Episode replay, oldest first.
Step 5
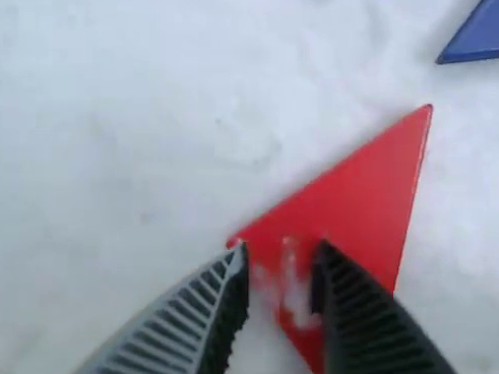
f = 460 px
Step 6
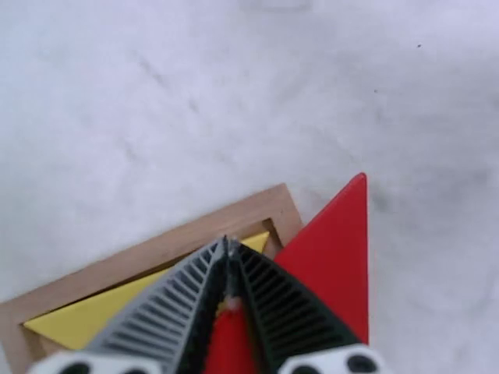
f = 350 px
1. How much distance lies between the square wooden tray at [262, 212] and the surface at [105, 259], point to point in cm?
around 6.0 cm
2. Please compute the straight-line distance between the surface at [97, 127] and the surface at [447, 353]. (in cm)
around 15.6 cm
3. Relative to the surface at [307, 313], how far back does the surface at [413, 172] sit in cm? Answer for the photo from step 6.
around 3.3 cm
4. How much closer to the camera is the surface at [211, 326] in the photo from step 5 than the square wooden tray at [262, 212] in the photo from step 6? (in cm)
2.8 cm
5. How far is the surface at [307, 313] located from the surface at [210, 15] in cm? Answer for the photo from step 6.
around 10.2 cm
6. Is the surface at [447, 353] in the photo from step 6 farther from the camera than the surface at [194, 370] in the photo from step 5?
yes
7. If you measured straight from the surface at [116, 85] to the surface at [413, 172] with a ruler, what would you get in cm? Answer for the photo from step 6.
around 11.1 cm
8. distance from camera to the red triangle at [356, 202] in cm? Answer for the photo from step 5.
around 12.3 cm
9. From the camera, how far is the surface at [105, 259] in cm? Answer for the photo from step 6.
around 13.1 cm
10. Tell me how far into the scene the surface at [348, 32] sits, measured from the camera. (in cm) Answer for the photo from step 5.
around 11.5 cm
